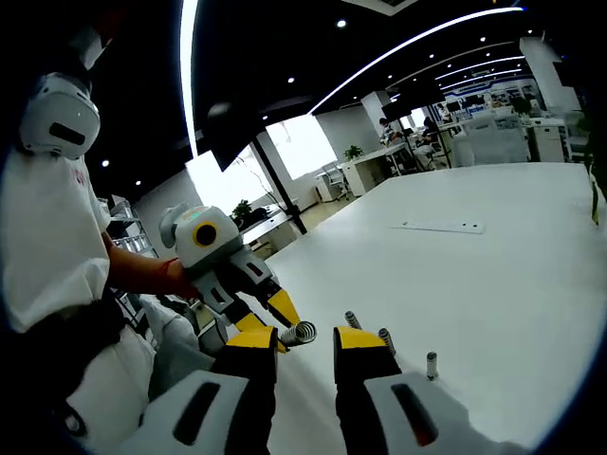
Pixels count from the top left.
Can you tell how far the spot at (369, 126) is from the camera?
5.93 metres from the camera.
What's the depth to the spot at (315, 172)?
Maybe 5.34 metres.
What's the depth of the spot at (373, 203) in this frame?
The camera is 0.89 metres from the spot at (373, 203).
